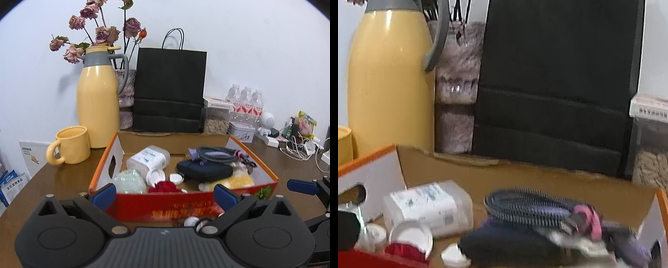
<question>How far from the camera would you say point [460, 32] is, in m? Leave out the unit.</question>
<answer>0.619</answer>
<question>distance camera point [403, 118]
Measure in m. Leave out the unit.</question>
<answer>0.533</answer>
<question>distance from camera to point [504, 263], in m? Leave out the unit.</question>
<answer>0.242</answer>
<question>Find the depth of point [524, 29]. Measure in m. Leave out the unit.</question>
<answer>0.585</answer>
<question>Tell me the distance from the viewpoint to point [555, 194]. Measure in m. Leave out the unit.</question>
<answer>0.410</answer>
